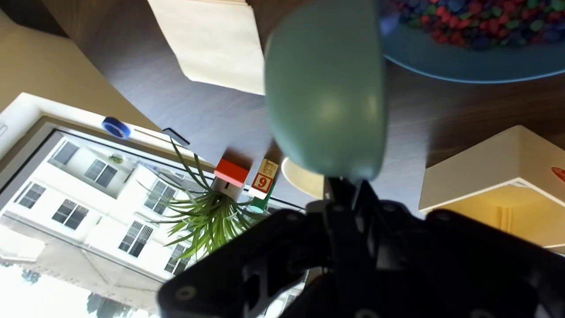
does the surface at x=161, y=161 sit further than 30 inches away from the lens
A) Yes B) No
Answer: A) Yes
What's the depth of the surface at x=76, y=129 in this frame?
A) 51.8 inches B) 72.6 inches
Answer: A) 51.8 inches
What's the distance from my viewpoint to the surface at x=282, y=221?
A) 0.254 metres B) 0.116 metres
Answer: B) 0.116 metres
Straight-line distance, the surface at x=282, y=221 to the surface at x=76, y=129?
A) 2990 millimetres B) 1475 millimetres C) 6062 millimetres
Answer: B) 1475 millimetres
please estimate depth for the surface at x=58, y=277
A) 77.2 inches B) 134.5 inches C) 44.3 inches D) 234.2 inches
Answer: A) 77.2 inches
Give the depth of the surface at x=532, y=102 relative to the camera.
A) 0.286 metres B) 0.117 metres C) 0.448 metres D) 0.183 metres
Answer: A) 0.286 metres
